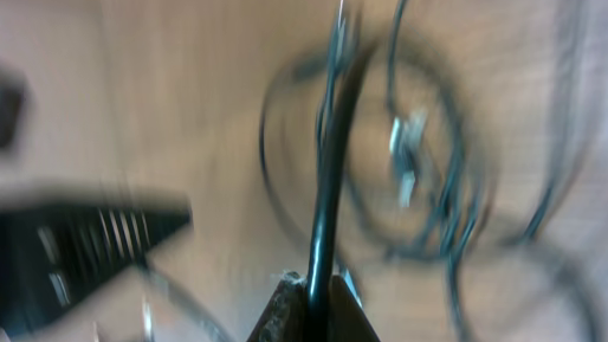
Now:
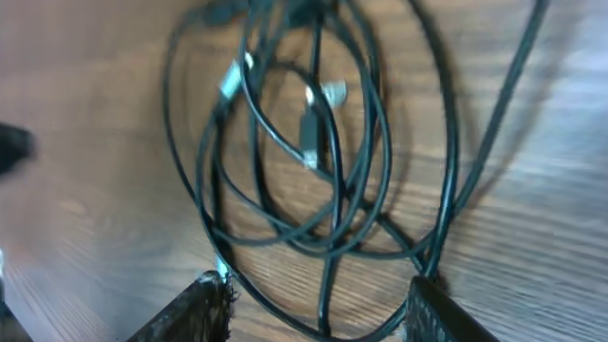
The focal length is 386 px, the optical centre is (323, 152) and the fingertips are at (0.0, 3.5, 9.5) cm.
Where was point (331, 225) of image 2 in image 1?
[441, 232]
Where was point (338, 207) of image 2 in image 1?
[444, 215]
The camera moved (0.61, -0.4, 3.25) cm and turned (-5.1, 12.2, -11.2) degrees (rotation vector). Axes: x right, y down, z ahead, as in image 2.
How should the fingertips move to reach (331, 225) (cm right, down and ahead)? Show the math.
Same point in image 1: (441, 232)
Lens distortion: small
Without the rotation = (441, 232) rotated by (5.1, -12.2, 11.2) degrees = (341, 207)
Shift in y = 207 - 225 = -18 px
Pixels from centre = 207 - 152 = 55 px
Depth = (focal length × move down - pixels from centre × move ahead) / shift = (386 × (-0.4) - 55 × 3.25) / (-18) = (-154.4 - 178.75) / (-18) = -333.15 / (-18) = 18.5 cm
Right of the camera = (x - centre x) × depth / focal length = (331 - 323) × 18.5 / 386 = 0.4 cm
Down from the camera = (y - centre y) × depth / focal length = (225 - 152) × 18.5 / 386 = 3.5 cm
Offset = (right, down, depth) - fingertips = (0.4, 3.5, 18.5) - (0.0, 3.5, 9.5) = (0.4, 0.0, 9.0) cm
Between the fingers? no
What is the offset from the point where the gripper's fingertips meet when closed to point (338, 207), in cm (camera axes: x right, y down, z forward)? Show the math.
Same point in image 1: (444, 215)
Lens distortion: small
Without the rotation = (444, 215) rotated by (5.1, -12.2, 11.2) degrees = (347, 192)
Shift in y = 192 - 207 = -15 px
Pixels from centre = 192 - 152 = 40 px
Depth = (focal length × move down - pixels from centre × move ahead) / shift = (386 × (-0.4) - 40 × 3.25) / (-15) = (-154.4 - 130) / (-15) = -284.4 / (-15) = 19.0 cm
Right of the camera = (x - centre x) × depth / focal length = (338 - 323) × 19.0 / 386 = 0.7 cm
Down from the camera = (y - centre y) × depth / focal length = (207 - 152) × 19.0 / 386 = 2.7 cm
Offset = (right, down, depth) - fingertips = (0.7, 2.7, 19.0) - (0.0, 3.5, 9.5) = (0.7, -0.8, 9.5) cm
Between the fingers? no
